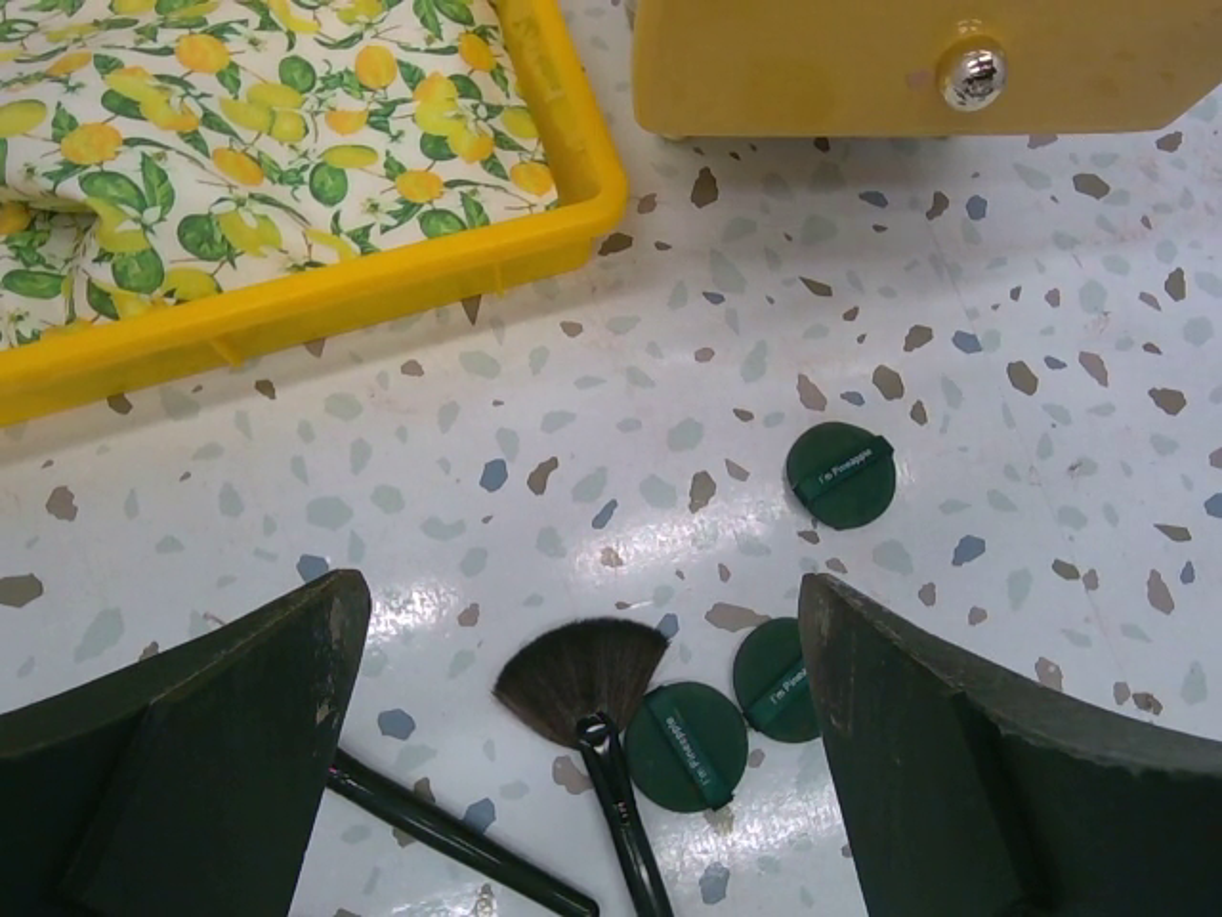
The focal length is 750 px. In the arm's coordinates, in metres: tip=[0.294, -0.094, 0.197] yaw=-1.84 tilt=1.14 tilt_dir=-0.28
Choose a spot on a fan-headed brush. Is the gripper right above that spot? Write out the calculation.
Fan-headed brush: at (583, 679)
Where the gripper would land: (581, 643)
Gap right in the image ≈ 0.001 m
Gap up in the image ≈ -0.014 m
Image right, in the arm's axes = (cos(yaw), sin(yaw)) = (cos(-1.84), sin(-1.84)) = (-0.266, -0.964)
Image up, in the arm's axes = (-sin(yaw), cos(yaw)) = (0.964, -0.266)
Move = gap right × image right + gap up × image up = 0.001 × (-0.266, -0.964) + (-0.014) × (0.964, -0.266) = (-0.014, 0.003) m
New position = tip + move = (0.294, -0.094) + (-0.014, 0.003) = (0.280, -0.091) m
Length of the move = √((-0.014)² + 0.003²) = 0.014 m
Lined up (within 0.02 m)? 0.014 < 0.02, so yes
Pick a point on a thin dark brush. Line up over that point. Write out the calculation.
Thin dark brush: at (449, 841)
Where the gripper would land: (581, 643)
Gap right in the image ≈ -0.050 m
Gap up in the image ≈ -0.076 m
Image right, in the arm's axes = (cos(yaw), sin(yaw)) = (cos(-1.84), sin(-1.84)) = (-0.266, -0.964)
Image up, in the arm's axes = (-sin(yaw), cos(yaw)) = (0.964, -0.266)
Move = gap right × image right + gap up × image up = -0.050 × (-0.266, -0.964) + (-0.076) × (0.964, -0.266) = (-0.060, 0.068) m
New position = tip + move = (0.294, -0.094) + (-0.060, 0.068) = (0.234, -0.026) m
Length of the move = √((-0.060)² + 0.068²) = 0.091 m
Lined up before moving (within 0.02 m)? 0.091 ≥ 0.02, so no
